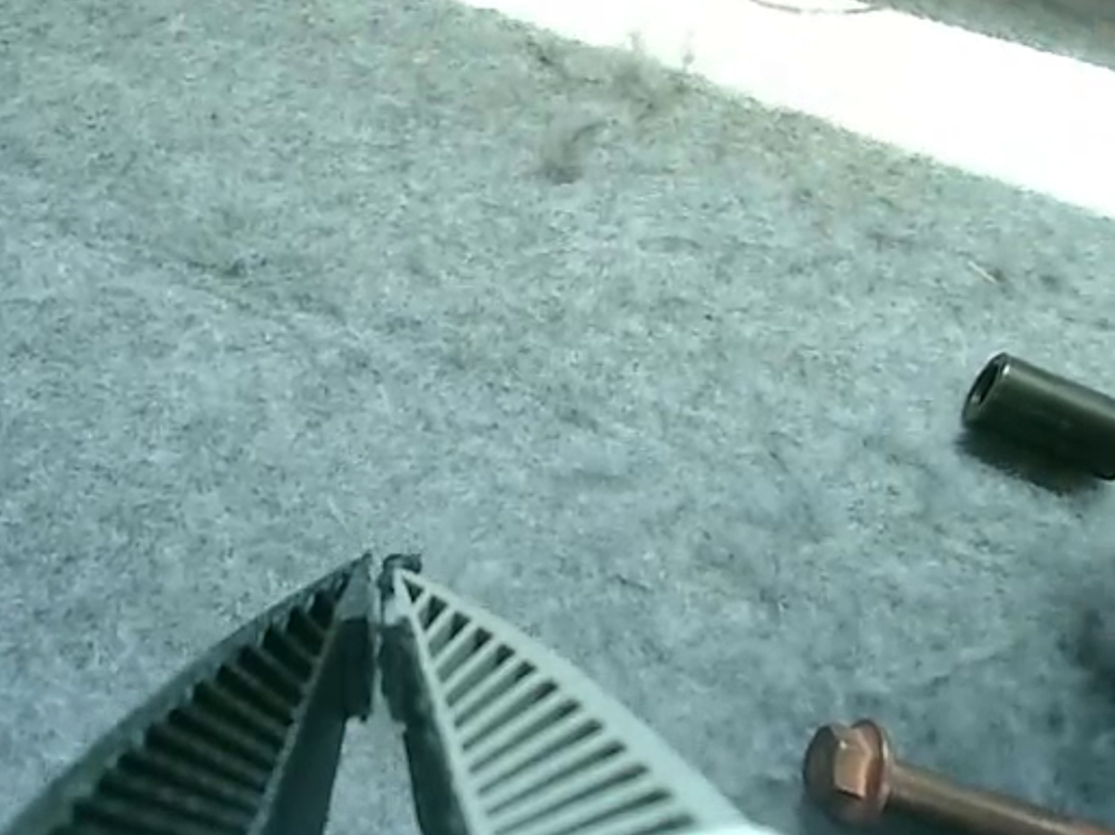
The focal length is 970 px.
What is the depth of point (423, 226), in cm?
25.9
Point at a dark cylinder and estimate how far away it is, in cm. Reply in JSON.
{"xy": [1027, 405], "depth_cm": 22.3}
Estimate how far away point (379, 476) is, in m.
0.222
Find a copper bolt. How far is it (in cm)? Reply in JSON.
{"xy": [854, 777], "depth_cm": 18.0}
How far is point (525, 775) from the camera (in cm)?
9.1
